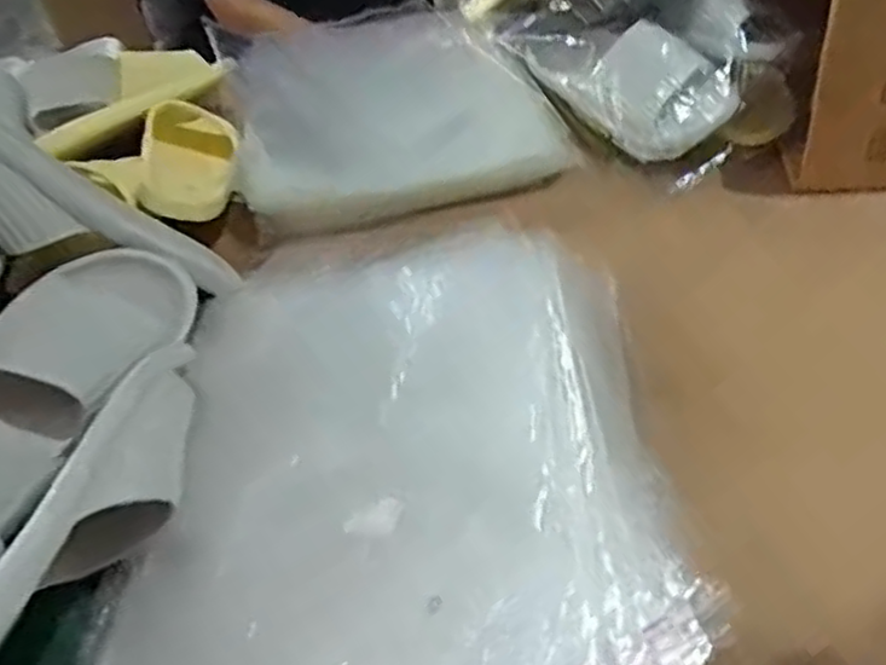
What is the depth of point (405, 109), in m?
0.887
